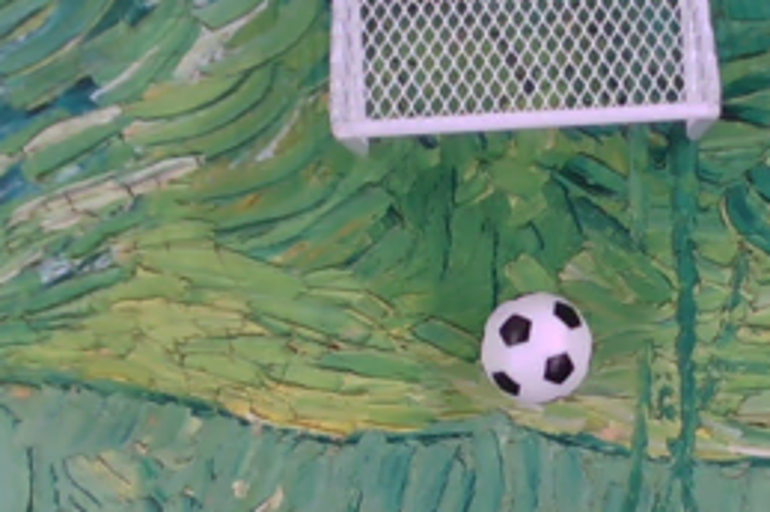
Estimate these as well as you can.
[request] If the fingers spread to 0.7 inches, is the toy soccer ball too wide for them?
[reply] Yes
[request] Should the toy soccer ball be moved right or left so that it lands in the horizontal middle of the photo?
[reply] Left
